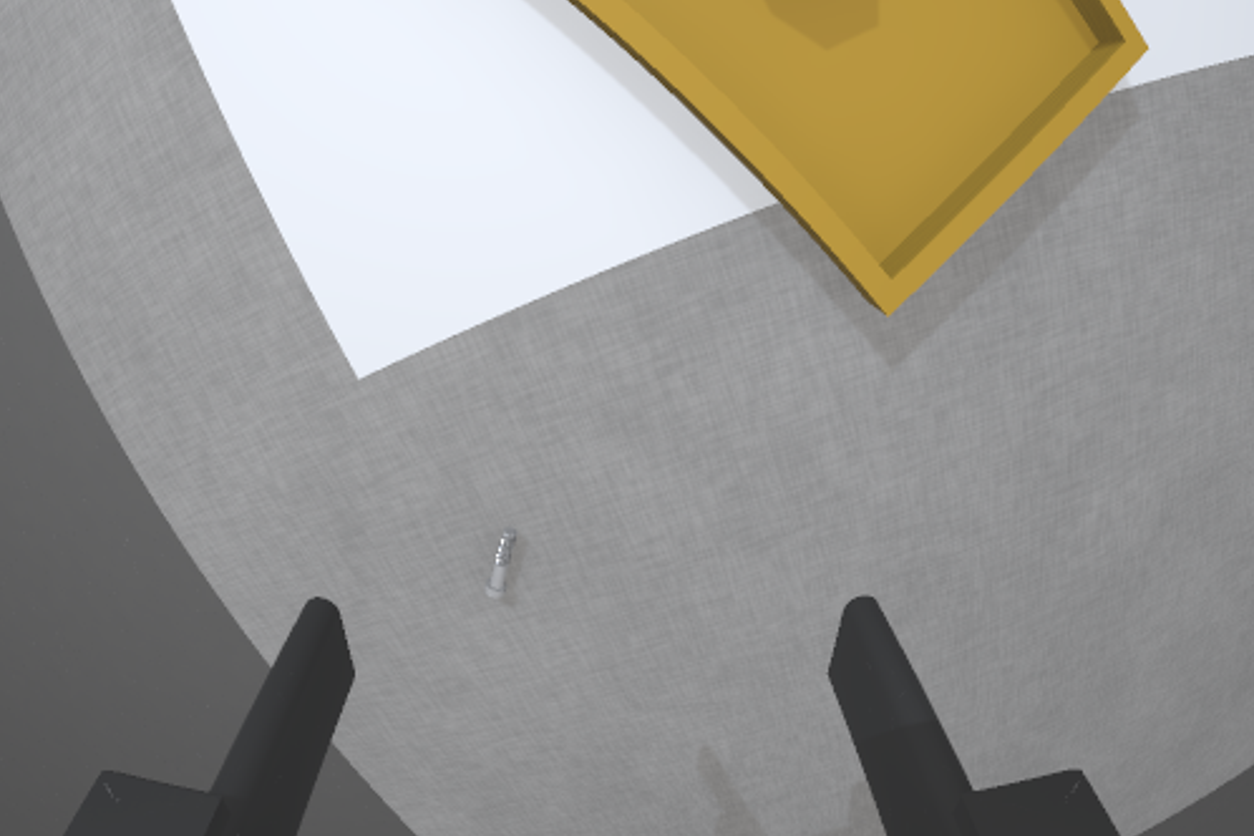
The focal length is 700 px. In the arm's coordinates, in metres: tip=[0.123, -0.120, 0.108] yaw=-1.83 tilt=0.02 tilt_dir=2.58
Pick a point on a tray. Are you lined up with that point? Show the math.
Tray: pixel (834, 49)
Going straight down, the gripper lands at: (593, 348)
Gap right in the image ≈ 0.069 m
Gap up in the image ≈ 0.094 m
Image right, in the arm's axes = (cos(yaw), sin(yaw)) = (cos(-1.83), sin(-1.83)) = (-0.256, -0.967)
Image up, in the arm's axes = (-sin(yaw), cos(yaw)) = (0.967, -0.256)
Move = gap right × image right + gap up × image up = 0.069 × (-0.256, -0.967) + 0.094 × (0.967, -0.256) = (0.073, -0.091) m
Goal = tip + move = (0.123, -0.120) + (0.073, -0.091) = (0.196, -0.211) m
Length of the move = √(0.073² + (-0.091)²) = 0.117 m
Lined up (within 0.02 m)? 0.117 ≥ 0.02, so no
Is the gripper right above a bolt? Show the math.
Bolt: pixel (502, 565)
Going straight down, the gripper lands at: (593, 348)
Gap right in the image ≈ -0.033 m
Gap up in the image ≈ -0.076 m
Image right, in the arm's axes = (cos(yaw), sin(yaw)) = (cos(-1.83), sin(-1.83)) = (-0.256, -0.967)
Image up, in the arm's axes = (-sin(yaw), cos(yaw)) = (0.967, -0.256)
Move = gap right × image right + gap up × image up = -0.033 × (-0.256, -0.967) + (-0.076) × (0.967, -0.256) = (-0.065, 0.051) m
Goal = tip + move = (0.123, -0.120) + (-0.065, 0.051) = (0.058, -0.069) m
Length of the move = √((-0.065)² + 0.051²) = 0.083 m
Lined up (within 0.02 m)? 0.083 ≥ 0.02, so no
